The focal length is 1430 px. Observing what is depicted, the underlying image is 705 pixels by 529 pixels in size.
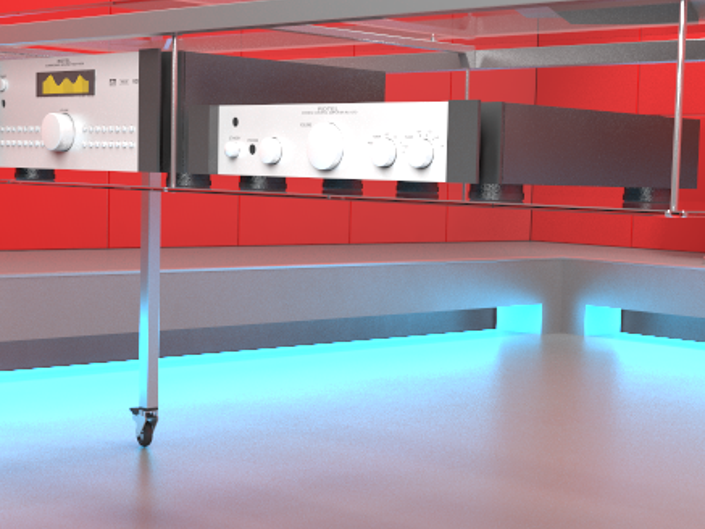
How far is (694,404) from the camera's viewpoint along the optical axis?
3.22 m

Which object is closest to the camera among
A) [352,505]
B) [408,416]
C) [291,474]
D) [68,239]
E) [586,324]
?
[352,505]

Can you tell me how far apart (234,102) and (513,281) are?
9.28ft

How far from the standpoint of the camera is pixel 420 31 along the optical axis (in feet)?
6.03

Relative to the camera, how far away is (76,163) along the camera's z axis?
182 cm

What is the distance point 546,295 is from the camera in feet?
15.1

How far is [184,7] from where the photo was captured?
166cm

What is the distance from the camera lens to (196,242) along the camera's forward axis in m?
4.62

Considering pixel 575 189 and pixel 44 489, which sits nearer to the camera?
pixel 44 489

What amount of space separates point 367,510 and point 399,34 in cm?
71

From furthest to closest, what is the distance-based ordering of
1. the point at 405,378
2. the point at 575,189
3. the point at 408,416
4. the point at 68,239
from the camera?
the point at 575,189 → the point at 68,239 → the point at 405,378 → the point at 408,416

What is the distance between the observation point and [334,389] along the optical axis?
10.9 ft

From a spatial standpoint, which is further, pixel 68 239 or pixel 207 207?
pixel 207 207

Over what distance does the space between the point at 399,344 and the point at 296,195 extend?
9.21 feet

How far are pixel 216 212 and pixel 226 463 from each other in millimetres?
2287

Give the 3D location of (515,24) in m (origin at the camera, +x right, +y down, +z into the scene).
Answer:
(0.20, -0.29, 1.72)

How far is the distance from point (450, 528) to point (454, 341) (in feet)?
7.68

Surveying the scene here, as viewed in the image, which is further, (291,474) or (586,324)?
(586,324)

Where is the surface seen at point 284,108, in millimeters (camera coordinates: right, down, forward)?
(-71, -164, 1522)

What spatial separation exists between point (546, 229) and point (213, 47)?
3649 mm

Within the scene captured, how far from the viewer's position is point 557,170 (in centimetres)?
139

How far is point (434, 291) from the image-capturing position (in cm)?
424

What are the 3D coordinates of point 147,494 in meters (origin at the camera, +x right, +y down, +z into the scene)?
(-0.31, 0.35, 2.22)
